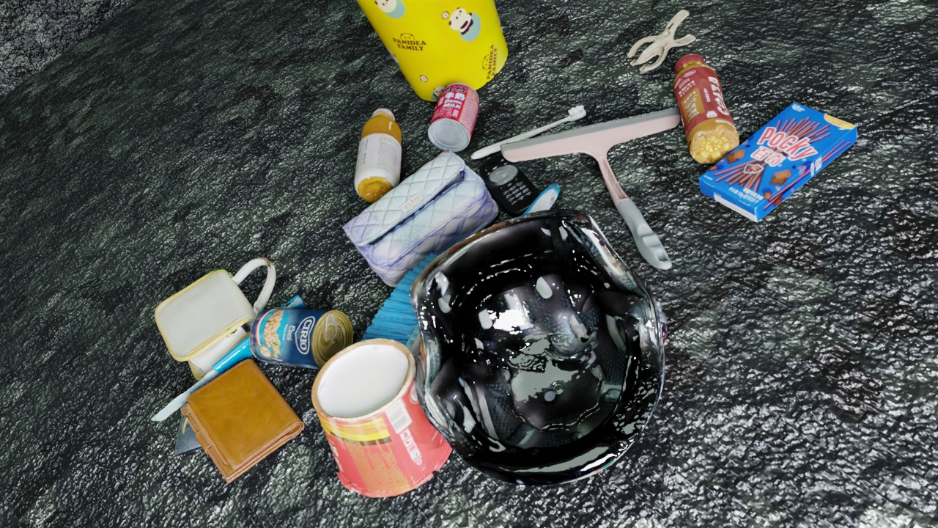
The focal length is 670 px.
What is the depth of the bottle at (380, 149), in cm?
106.2
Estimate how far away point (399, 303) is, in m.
0.80
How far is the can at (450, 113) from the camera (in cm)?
104.6
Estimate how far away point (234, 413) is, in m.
0.80
